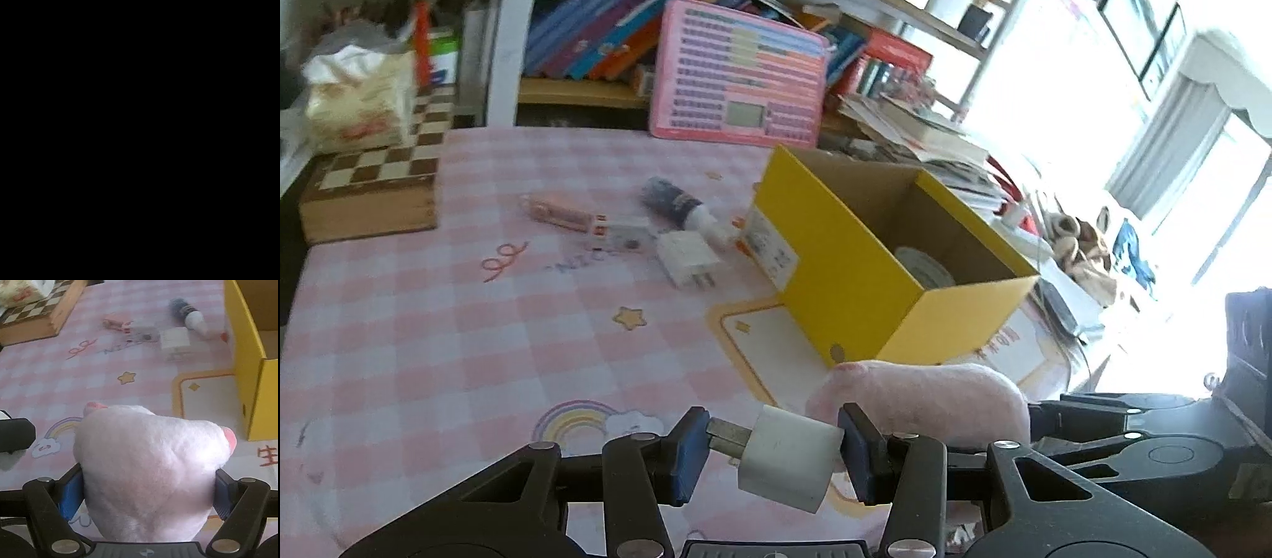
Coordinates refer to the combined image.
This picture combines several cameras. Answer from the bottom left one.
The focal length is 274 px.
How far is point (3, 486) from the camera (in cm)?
29.8
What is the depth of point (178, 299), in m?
0.460
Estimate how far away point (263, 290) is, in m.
0.353
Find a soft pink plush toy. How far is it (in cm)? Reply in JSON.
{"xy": [154, 473], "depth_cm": 10.2}
